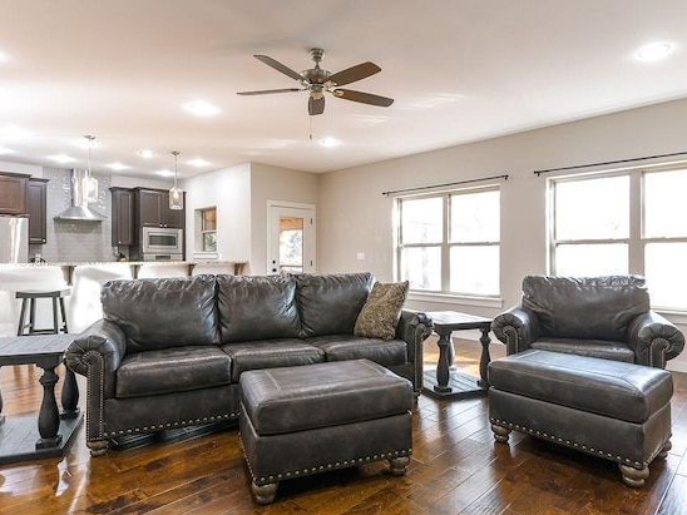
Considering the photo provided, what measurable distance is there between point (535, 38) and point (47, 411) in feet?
12.6

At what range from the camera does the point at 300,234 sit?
7.57 metres

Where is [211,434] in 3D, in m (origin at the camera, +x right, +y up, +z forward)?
(-0.84, -1.12, 2.74)

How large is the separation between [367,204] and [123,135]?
3585 millimetres

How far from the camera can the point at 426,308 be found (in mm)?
6266

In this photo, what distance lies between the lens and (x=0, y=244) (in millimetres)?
6478

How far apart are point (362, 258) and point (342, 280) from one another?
135 inches

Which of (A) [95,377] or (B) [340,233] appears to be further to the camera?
(B) [340,233]

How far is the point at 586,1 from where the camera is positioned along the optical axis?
2.47 metres

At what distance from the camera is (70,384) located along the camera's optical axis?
116 inches

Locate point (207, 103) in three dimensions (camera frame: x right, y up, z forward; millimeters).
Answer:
(-1325, 1506, 4211)

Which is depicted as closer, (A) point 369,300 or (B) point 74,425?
(B) point 74,425

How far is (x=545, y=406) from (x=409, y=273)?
172 inches

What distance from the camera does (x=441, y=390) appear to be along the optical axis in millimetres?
3405

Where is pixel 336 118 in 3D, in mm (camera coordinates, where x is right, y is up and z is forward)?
(-73, 1524, 4689)

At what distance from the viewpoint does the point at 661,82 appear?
3.64 metres

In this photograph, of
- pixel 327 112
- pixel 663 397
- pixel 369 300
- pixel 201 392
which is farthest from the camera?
pixel 327 112

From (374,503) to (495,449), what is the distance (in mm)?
910

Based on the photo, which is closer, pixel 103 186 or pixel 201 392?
pixel 201 392

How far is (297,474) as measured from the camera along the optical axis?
1.98 m

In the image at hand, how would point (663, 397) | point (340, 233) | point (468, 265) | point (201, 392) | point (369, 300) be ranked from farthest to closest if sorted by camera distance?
point (340, 233) → point (468, 265) → point (369, 300) → point (201, 392) → point (663, 397)

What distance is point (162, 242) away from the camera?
8.22m

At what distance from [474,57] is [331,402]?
2700mm
